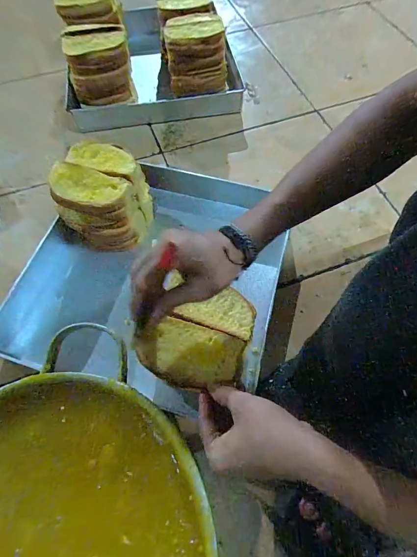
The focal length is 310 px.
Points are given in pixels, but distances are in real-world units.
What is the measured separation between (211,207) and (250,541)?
21.46 inches

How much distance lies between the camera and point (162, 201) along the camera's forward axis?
65.7 centimetres

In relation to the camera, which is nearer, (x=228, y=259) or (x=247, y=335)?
(x=228, y=259)

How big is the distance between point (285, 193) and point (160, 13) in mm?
716

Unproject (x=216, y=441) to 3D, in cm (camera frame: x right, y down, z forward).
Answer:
(0.7, 15.4, 29.8)

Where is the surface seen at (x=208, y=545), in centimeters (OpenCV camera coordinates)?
(0.0, 22.8, 26.9)

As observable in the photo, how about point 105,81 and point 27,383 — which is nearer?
point 27,383

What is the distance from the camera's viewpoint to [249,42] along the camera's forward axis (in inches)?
35.18

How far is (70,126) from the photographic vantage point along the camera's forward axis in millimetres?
754

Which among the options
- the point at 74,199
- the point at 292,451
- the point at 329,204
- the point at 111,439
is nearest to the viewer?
the point at 292,451

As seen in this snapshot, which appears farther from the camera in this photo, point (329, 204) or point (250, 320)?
point (250, 320)

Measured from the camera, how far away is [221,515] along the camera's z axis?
42.3 cm

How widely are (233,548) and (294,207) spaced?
0.435 meters

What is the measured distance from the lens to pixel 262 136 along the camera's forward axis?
0.754 m

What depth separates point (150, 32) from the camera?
0.926 m

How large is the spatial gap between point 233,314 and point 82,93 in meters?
0.667

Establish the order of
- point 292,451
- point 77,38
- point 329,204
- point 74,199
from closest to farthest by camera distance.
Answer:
point 292,451
point 329,204
point 74,199
point 77,38

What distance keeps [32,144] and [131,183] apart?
0.419 m

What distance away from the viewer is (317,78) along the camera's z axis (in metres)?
0.818

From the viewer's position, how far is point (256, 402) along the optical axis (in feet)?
0.980

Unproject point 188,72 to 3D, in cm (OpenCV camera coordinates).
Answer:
(-4.6, -47.7, 73.0)

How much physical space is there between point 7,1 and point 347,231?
1442mm

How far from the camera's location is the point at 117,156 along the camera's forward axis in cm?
51.9
